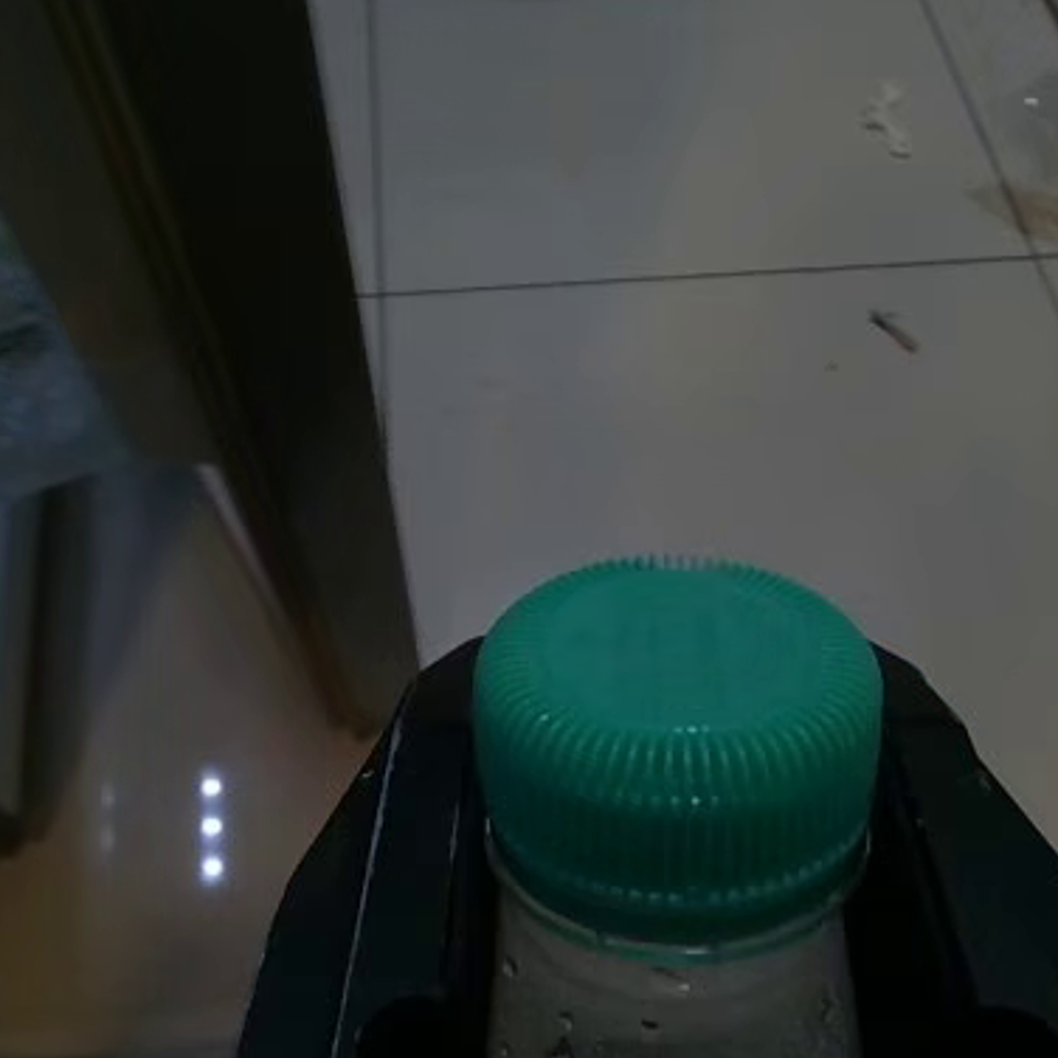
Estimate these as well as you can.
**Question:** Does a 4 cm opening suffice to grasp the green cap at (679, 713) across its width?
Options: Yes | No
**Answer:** Yes

